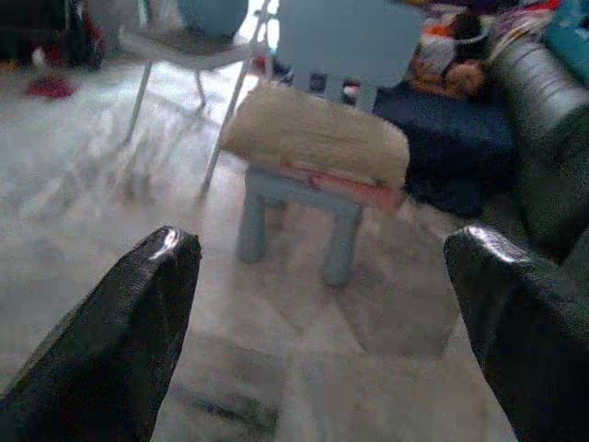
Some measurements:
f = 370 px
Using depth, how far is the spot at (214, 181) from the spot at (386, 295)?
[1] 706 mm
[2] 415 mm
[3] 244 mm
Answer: [1] 706 mm
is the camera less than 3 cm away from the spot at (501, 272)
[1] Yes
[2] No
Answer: [2] No
